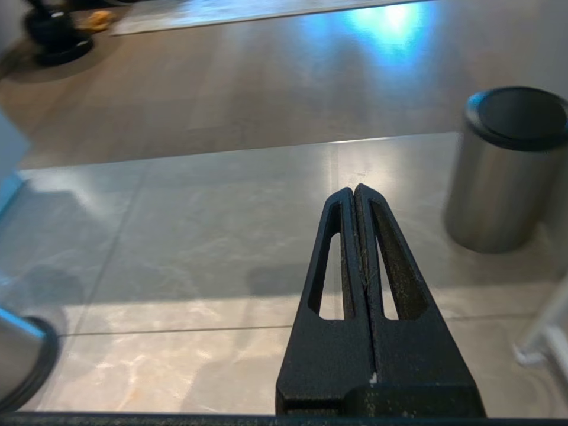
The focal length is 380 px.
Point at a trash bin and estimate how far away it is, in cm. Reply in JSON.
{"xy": [523, 122], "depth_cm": 67.2}
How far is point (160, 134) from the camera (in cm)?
125.1
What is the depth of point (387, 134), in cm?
113.2
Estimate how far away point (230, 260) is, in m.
0.893
